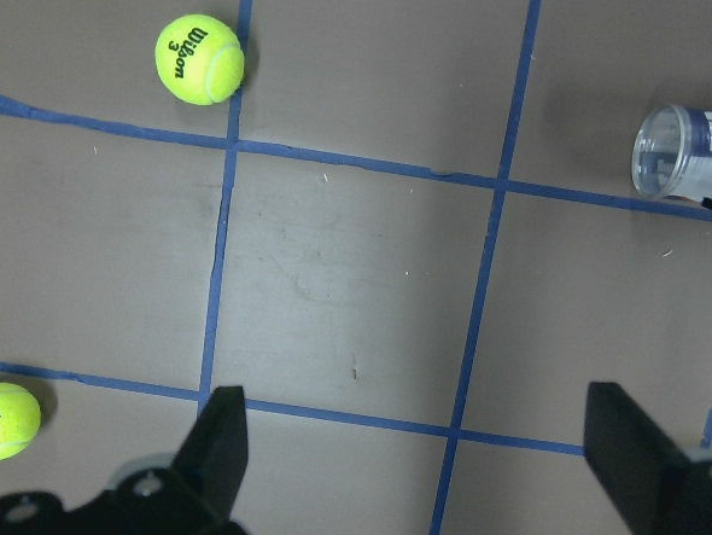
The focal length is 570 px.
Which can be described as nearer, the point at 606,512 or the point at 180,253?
the point at 180,253

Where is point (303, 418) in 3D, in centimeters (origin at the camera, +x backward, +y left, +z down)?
(-54.0, 5.0, 14.3)

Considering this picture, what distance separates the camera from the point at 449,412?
1.750ft

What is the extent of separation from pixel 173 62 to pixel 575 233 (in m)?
0.363

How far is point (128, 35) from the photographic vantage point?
0.481 m

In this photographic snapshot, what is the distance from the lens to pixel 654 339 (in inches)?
20.22

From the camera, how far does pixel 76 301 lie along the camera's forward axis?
0.526 meters

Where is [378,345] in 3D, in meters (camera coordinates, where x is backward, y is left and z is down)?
(-0.524, -0.021, 0.073)

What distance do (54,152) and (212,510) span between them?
47.9 centimetres

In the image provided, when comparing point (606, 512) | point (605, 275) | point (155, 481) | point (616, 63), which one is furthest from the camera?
point (606, 512)

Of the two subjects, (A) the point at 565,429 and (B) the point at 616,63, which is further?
(A) the point at 565,429

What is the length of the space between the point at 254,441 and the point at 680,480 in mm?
487

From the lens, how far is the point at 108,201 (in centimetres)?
50.8

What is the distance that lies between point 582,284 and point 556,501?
0.712 feet

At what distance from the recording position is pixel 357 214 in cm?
50.2

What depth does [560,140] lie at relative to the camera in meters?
0.484

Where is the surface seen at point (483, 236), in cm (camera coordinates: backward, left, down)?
(-50.1, -11.4, -2.8)

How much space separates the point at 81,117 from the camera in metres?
0.495

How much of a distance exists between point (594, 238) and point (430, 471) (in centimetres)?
26.8

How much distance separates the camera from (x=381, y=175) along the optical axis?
1.624 ft

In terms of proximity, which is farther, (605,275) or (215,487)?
(605,275)

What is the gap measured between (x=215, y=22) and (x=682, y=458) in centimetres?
43.2

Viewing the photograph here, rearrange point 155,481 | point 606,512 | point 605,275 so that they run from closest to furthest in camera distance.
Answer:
1. point 155,481
2. point 605,275
3. point 606,512
